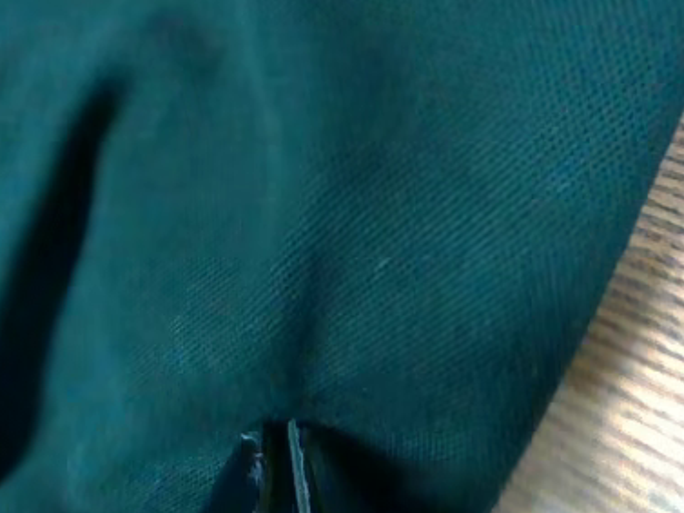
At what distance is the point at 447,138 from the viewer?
0.086 meters

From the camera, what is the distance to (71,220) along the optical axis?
0.130m

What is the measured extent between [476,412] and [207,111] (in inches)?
2.77

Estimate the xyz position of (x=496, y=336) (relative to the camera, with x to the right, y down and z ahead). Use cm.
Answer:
(2.2, 1.1, 8.7)

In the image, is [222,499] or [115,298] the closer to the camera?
[222,499]

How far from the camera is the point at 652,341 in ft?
0.276

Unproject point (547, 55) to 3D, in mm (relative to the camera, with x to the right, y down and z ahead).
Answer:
(27, -26, 78)

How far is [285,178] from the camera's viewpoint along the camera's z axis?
0.311ft

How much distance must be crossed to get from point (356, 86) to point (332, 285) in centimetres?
3.1

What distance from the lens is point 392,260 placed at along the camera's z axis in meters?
0.091

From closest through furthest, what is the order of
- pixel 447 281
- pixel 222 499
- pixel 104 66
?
1. pixel 222 499
2. pixel 447 281
3. pixel 104 66

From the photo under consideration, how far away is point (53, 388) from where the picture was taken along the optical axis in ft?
0.453

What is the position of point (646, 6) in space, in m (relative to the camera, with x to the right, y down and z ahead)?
(0.036, -0.030, 0.072)

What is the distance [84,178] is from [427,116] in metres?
0.080

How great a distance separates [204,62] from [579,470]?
9.3 cm

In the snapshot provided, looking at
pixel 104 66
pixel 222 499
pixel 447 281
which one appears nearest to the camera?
pixel 222 499

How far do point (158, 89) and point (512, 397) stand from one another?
8.5cm

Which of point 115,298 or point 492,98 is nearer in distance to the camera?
point 492,98

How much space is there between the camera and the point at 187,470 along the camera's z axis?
0.363 ft

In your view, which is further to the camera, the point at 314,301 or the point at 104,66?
the point at 104,66

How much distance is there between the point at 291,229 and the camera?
0.094 meters

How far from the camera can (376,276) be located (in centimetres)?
9.2

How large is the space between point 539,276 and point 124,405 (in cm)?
8.3
